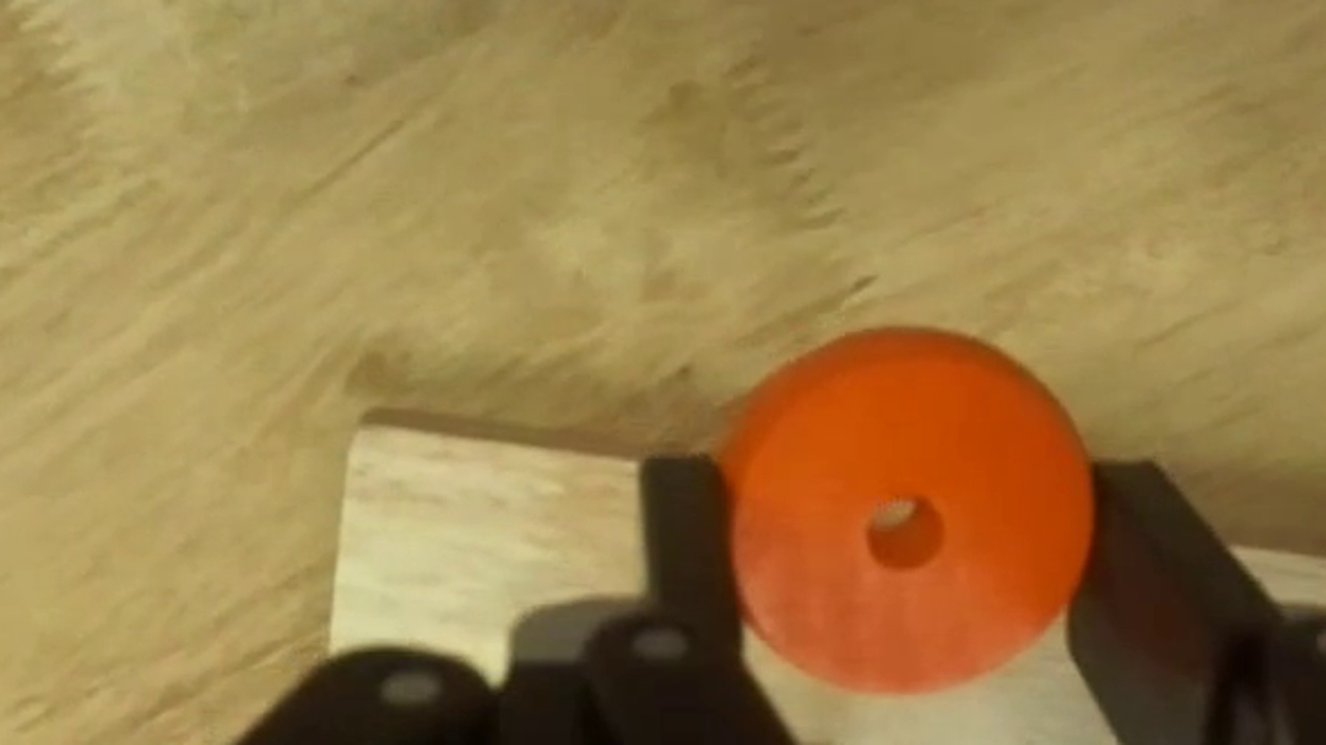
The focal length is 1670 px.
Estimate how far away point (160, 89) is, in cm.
22.1
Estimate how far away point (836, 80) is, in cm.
21.6
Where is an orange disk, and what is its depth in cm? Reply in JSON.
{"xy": [909, 473], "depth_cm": 16.1}
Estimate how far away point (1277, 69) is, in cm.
21.2
